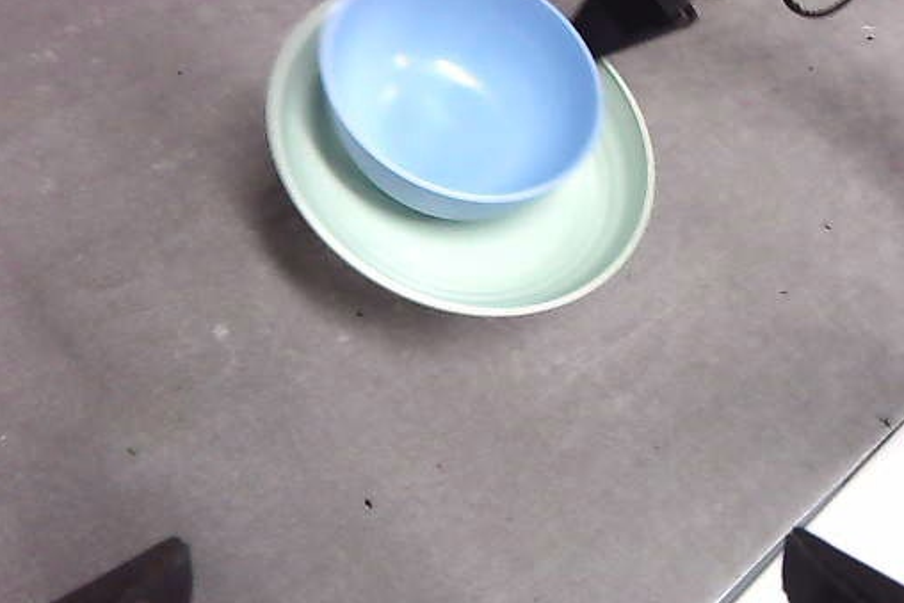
Please tell me if, in the camera image, the end effector must shift up or down to be aimed at the blue bowl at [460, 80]. Answer in JSON.
=> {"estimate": "up"}
How far is the blue bowl in front of your fingers, counting only the gripper's forward direction in cm? Answer in JSON.
=> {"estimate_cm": 41}
Say whether the arm needs to shift left or right to align with the green plate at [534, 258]. Answer in JSON.
=> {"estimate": "right"}
Distance the end effector must still advance to draw even with the green plate in cm? Answer in JSON.
=> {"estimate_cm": 36}
